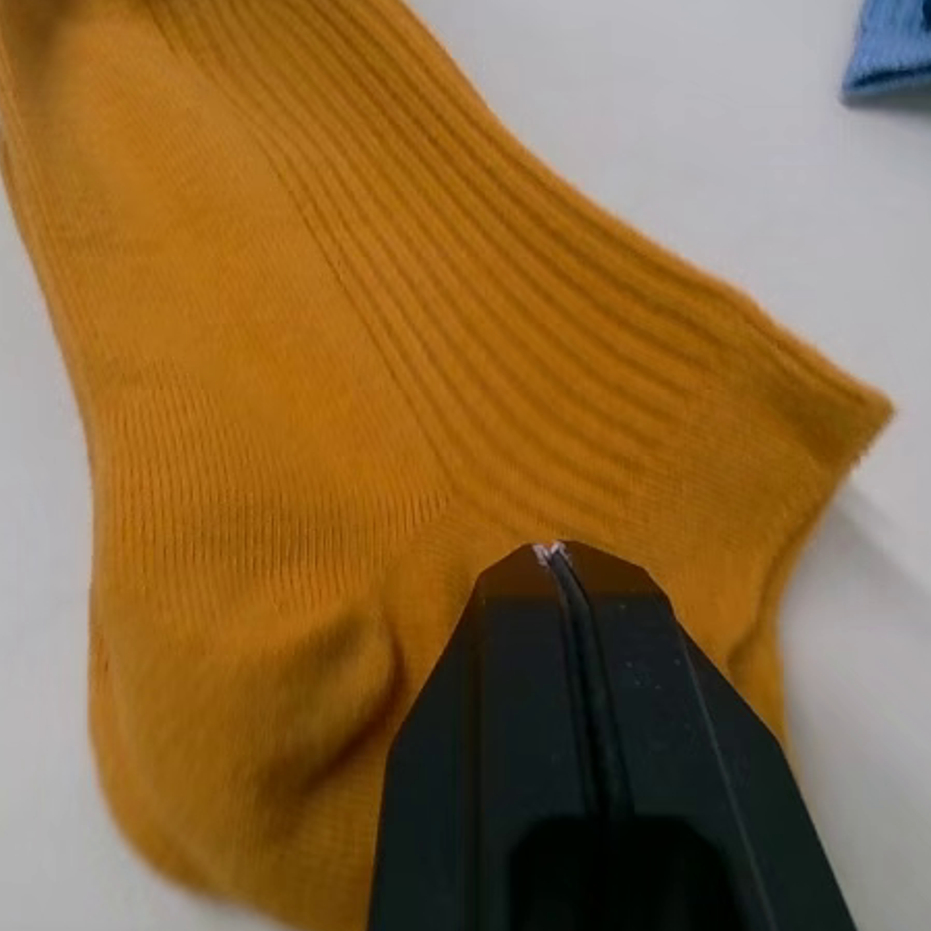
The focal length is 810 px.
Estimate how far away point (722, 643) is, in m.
0.097
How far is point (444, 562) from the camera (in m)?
0.103
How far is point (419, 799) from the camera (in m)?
0.060
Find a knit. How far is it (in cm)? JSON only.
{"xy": [372, 359], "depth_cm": 12.1}
